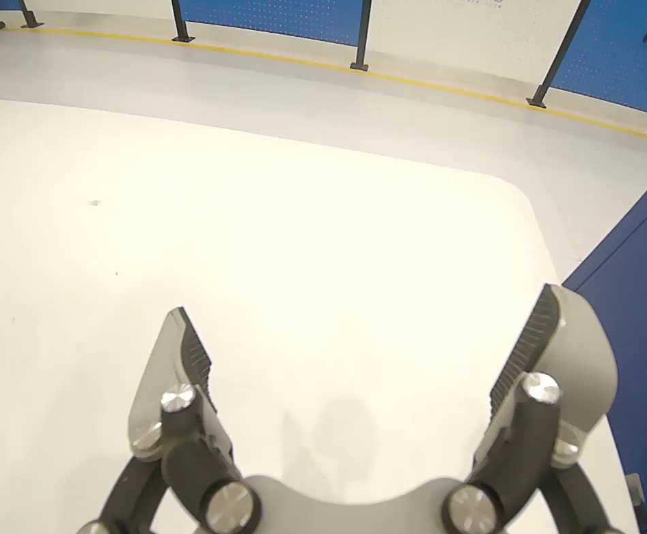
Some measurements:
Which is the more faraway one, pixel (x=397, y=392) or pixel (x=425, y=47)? pixel (x=425, y=47)
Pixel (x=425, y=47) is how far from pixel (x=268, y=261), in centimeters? 290.2
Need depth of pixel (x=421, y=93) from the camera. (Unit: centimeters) 245.5
